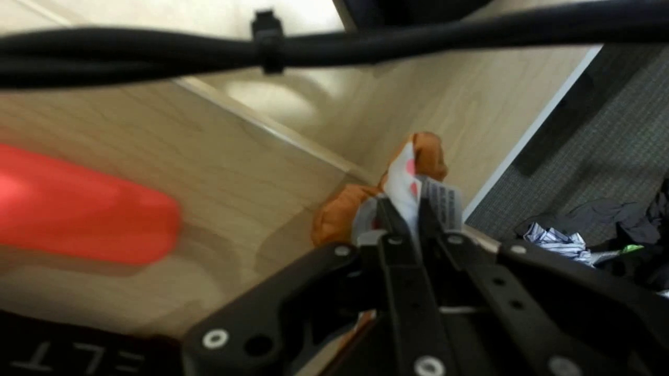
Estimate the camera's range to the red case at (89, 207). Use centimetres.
15.6

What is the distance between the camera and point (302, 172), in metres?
0.189

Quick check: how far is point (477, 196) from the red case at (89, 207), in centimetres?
25.7

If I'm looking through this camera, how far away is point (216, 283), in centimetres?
20.3

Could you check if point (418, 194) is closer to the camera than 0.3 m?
Yes.

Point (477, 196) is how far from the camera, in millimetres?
302

